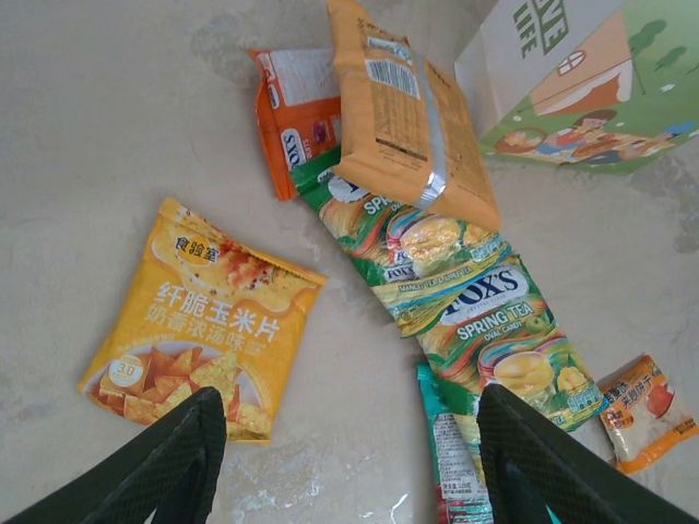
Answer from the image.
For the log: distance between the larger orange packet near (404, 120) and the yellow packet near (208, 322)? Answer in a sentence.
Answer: It comes to 201 mm.
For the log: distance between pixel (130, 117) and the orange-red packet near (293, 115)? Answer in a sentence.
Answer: It comes to 132 mm.
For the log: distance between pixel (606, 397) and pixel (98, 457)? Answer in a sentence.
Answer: It comes to 412 mm.
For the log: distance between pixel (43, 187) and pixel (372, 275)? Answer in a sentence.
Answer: It comes to 256 mm.
